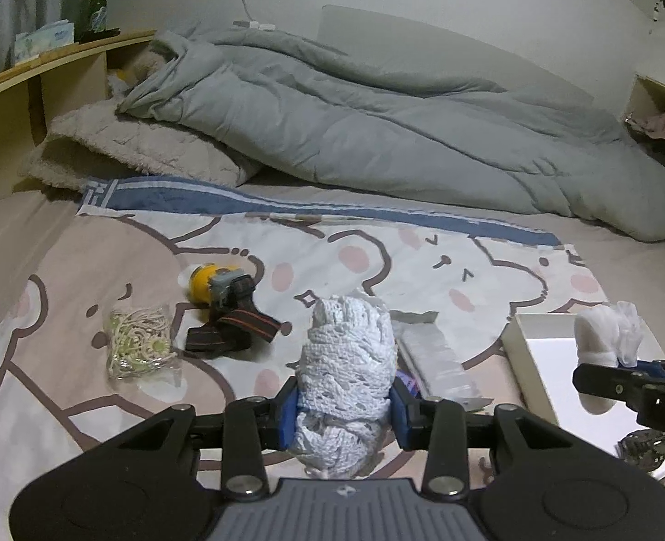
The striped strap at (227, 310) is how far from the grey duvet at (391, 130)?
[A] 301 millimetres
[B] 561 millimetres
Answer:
[B] 561 millimetres
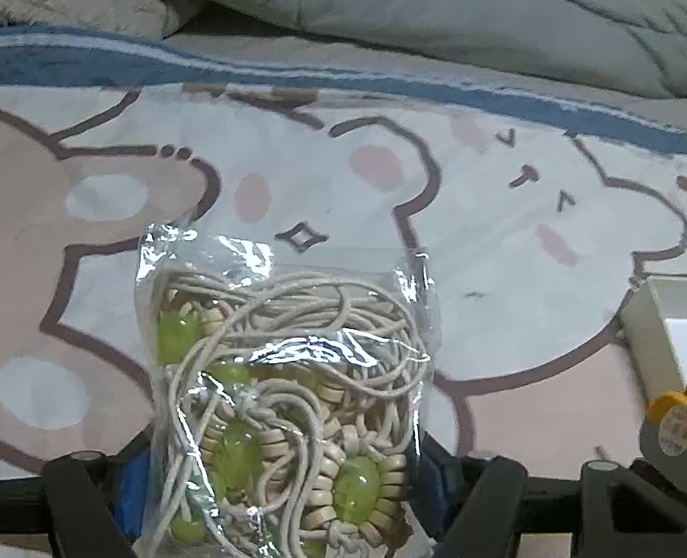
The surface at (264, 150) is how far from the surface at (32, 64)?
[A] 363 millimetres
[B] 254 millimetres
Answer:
[B] 254 millimetres
